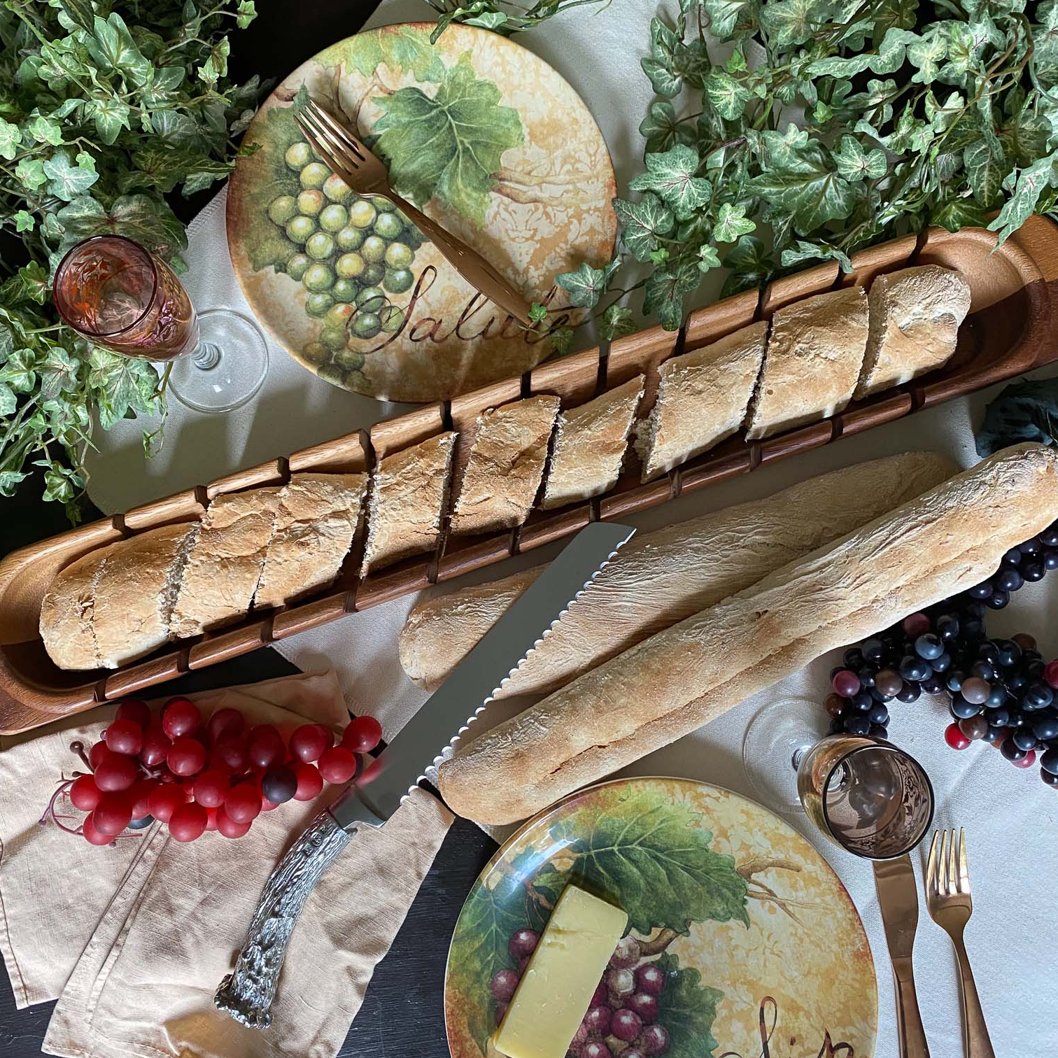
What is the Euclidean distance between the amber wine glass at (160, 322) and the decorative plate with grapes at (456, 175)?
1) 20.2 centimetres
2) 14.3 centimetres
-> 1
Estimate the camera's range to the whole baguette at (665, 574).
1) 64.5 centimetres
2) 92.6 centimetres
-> 1
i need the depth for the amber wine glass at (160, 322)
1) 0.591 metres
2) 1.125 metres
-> 1
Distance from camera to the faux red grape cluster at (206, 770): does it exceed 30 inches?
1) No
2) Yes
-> 1
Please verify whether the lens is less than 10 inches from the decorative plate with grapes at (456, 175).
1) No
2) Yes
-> 1
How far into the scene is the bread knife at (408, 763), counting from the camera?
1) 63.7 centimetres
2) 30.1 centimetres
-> 1
